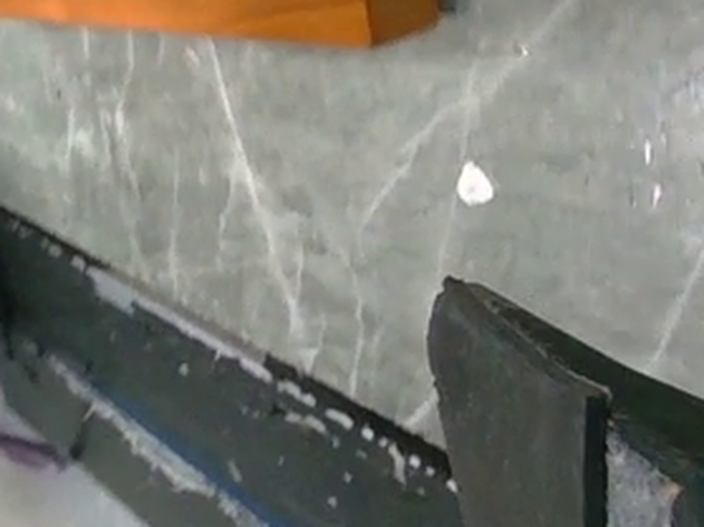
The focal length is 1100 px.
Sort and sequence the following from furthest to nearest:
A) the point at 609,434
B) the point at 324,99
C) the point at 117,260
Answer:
the point at 117,260 → the point at 324,99 → the point at 609,434

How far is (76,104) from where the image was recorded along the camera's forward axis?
0.367 m

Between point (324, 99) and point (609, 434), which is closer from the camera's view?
point (609, 434)

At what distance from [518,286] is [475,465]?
10.4 cm

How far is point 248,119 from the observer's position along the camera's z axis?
0.932 feet

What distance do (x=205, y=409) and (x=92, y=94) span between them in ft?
0.370

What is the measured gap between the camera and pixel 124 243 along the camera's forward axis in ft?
1.242

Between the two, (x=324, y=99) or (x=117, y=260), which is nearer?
(x=324, y=99)

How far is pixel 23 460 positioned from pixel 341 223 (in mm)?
365

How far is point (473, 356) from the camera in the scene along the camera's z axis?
0.129 metres

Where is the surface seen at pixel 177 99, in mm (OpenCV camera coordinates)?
(-50, -47, 309)

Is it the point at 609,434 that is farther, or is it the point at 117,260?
the point at 117,260

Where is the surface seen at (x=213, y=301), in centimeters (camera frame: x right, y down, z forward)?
(-4.4, 1.2, 34.0)

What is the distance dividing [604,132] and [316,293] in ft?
0.367

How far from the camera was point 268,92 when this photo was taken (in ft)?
0.892

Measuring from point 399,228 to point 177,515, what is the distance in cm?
21.3

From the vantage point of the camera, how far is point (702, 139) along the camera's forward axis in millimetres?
183

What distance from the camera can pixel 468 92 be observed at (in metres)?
0.219

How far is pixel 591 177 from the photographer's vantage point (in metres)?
0.204

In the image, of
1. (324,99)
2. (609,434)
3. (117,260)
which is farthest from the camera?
(117,260)

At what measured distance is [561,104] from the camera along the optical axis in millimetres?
202

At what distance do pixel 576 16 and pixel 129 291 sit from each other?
9.20 inches

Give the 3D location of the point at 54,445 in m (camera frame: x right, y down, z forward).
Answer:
(-0.145, 0.088, 0.524)
